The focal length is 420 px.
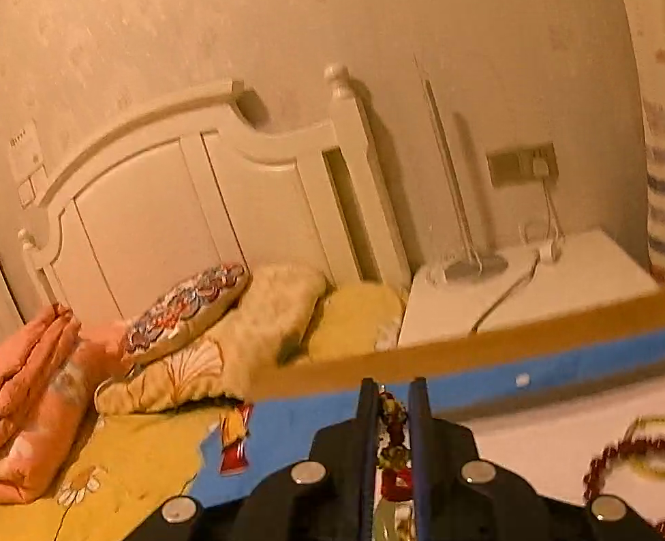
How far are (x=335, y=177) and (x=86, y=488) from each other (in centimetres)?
92.5

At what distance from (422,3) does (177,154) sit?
776 millimetres

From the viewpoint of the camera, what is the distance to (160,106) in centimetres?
106.3

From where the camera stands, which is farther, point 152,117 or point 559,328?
point 152,117

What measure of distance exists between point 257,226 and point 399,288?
16.82 inches

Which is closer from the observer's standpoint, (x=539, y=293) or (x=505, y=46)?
(x=539, y=293)

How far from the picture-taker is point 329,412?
15.70 inches

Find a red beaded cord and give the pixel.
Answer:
(392, 432)

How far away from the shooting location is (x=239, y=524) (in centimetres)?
6.4

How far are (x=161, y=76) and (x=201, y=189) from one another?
1.286 feet

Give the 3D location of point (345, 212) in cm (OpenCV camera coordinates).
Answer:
(3.1, -15.1, 109.3)

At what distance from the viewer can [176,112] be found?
1.08 m

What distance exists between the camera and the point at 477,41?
86.5 centimetres

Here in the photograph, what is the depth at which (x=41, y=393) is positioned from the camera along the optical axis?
82.0 cm

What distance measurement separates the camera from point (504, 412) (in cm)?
29.3

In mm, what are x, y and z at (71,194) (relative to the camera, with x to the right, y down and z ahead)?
(-963, -281, 1304)

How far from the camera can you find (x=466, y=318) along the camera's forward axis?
77.0 cm

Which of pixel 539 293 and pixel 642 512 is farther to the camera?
pixel 539 293
